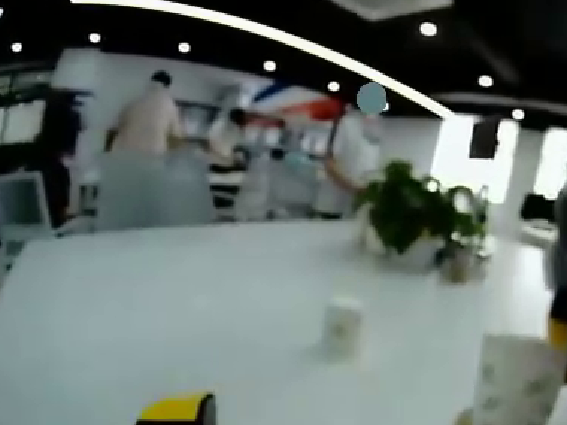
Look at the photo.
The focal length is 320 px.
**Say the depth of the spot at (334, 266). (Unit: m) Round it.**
It's roughly 0.83 metres from the lens.

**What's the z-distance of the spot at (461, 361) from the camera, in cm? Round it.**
Roughly 40 centimetres from the viewpoint.

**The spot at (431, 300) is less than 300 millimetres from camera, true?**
no

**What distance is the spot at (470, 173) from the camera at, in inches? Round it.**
About 192 inches from the camera.

